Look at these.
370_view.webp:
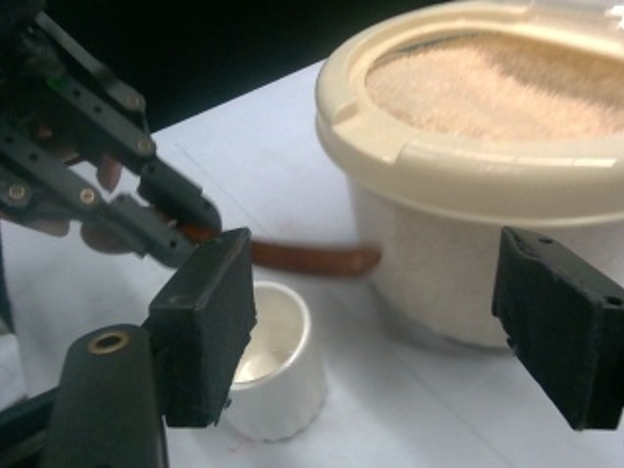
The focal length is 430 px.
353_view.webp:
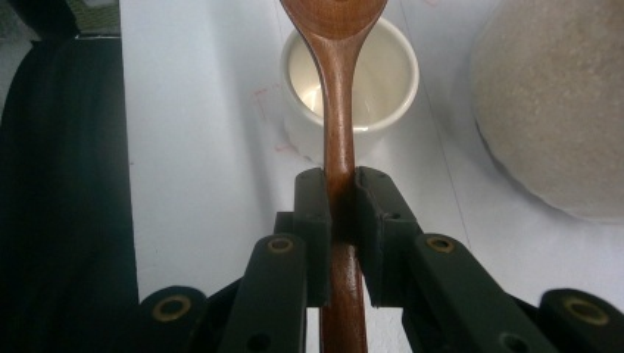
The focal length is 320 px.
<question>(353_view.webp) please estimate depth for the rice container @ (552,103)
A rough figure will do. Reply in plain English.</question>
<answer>The z-distance from the camera to the rice container @ (552,103) is 14 cm.</answer>
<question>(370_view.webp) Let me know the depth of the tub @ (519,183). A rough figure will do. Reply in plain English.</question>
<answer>The distance from the camera to the tub @ (519,183) is 15 cm.</answer>
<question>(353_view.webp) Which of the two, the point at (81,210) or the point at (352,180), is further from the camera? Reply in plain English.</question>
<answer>Of the point at (81,210) and the point at (352,180), the more remote from the camera is the point at (81,210).</answer>
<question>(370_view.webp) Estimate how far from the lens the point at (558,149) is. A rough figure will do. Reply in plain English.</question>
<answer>In camera coordinates, the point at (558,149) has a depth of 15 cm.</answer>
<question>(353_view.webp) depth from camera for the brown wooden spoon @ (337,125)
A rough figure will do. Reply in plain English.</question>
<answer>The image puts the brown wooden spoon @ (337,125) at a depth of 9 cm.</answer>
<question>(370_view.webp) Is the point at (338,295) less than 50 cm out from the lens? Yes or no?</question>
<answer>Yes.</answer>
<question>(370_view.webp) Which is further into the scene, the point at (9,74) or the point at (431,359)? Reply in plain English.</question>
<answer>In terms of distance to the camera, between the point at (9,74) and the point at (431,359) the larger belongs to the point at (431,359).</answer>
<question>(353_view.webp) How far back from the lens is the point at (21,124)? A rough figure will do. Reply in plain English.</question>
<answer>The scene depth at the point at (21,124) is 29 cm.</answer>
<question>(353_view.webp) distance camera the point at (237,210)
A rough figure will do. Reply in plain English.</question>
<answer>The image puts the point at (237,210) at a depth of 20 cm.</answer>
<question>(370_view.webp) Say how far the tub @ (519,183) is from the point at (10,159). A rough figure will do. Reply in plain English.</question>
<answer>The straight-line distance between the tub @ (519,183) and the point at (10,159) is 18 cm.</answer>
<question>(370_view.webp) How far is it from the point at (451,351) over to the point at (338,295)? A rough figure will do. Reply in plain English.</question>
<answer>The segment joining the point at (451,351) and the point at (338,295) has a length of 9 cm.</answer>
